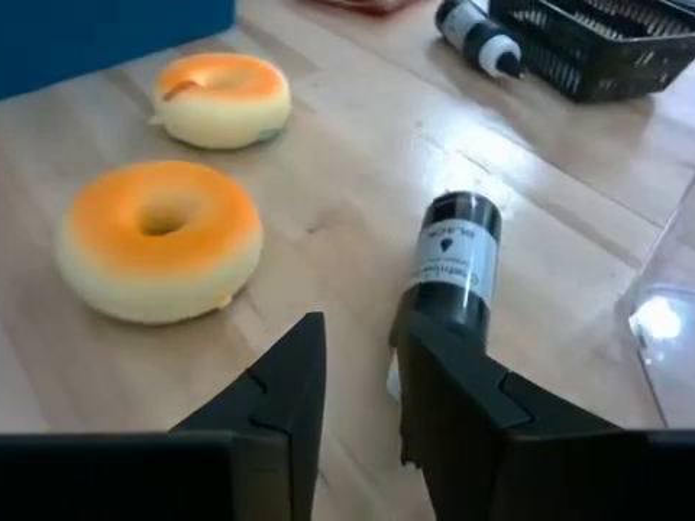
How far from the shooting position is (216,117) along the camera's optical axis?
0.841ft

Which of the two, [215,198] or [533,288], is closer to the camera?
[215,198]

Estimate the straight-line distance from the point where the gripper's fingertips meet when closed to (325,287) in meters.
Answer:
0.105

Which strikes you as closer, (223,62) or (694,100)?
(223,62)

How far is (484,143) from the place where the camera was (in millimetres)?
309

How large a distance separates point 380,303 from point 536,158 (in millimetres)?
164

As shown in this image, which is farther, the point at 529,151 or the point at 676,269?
the point at 529,151

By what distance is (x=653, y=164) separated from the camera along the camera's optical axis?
0.315m

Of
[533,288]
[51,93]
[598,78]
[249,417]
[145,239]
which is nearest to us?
[249,417]

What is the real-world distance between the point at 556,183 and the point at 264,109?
0.584ft

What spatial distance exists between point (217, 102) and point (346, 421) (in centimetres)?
18.4

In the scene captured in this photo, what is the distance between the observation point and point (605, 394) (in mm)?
191

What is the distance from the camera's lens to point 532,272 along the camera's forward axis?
234 mm

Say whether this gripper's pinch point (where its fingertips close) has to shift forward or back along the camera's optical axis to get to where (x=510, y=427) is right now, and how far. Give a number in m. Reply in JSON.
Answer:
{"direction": "back", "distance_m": 0.049}

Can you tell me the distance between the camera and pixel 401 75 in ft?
1.206

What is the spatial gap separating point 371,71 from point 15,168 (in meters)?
0.252

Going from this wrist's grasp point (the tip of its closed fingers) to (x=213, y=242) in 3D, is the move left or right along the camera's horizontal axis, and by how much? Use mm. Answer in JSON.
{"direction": "left", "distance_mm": 59}

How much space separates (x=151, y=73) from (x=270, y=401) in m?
0.337

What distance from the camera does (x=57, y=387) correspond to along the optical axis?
165 millimetres

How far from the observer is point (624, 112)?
363 mm

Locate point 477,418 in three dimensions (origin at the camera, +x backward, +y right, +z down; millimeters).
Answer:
(-67, 18, 22)

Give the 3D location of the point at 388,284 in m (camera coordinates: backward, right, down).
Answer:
(-0.220, 0.019, 0.011)

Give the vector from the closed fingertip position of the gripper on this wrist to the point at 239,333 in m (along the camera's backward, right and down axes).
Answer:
(-0.080, -0.049, 0.011)

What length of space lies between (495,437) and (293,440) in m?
0.026

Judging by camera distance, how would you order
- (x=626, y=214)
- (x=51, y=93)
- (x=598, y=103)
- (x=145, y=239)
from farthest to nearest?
1. (x=598, y=103)
2. (x=51, y=93)
3. (x=626, y=214)
4. (x=145, y=239)

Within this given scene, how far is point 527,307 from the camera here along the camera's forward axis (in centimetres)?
21.9

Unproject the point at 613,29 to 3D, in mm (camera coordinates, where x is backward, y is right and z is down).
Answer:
(-416, 230, -200)
